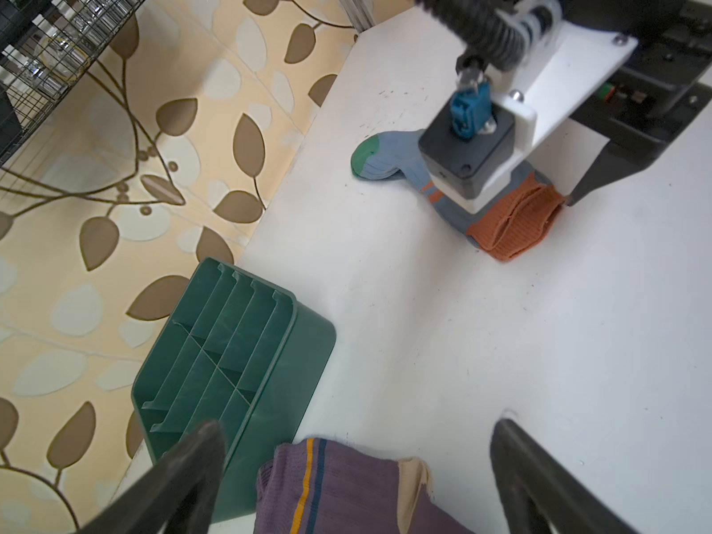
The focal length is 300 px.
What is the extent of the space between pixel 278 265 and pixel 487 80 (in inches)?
17.85

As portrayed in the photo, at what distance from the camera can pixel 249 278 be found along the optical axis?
42.2 centimetres

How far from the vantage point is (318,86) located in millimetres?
721

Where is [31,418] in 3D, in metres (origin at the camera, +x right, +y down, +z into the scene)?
(-0.516, 0.226, 0.478)

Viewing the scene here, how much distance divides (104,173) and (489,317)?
0.602m

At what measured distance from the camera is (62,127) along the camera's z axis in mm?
445

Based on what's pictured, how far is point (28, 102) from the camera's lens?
0.320 m

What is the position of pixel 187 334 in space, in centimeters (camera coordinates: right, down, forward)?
(-28.1, 10.6, 49.9)

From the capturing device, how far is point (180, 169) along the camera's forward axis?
557 millimetres

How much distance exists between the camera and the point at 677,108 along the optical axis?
0.459ft

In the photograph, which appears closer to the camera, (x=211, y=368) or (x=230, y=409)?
(x=230, y=409)

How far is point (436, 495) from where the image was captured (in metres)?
0.241

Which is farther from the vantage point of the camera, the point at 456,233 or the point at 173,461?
the point at 456,233

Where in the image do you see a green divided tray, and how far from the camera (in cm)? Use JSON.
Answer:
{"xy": [284, 370], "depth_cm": 31.6}

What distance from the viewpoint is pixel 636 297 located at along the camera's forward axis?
21.6 centimetres

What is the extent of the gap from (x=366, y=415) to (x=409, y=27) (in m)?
0.661

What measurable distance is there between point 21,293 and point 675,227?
2.538ft

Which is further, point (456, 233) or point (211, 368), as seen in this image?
point (211, 368)
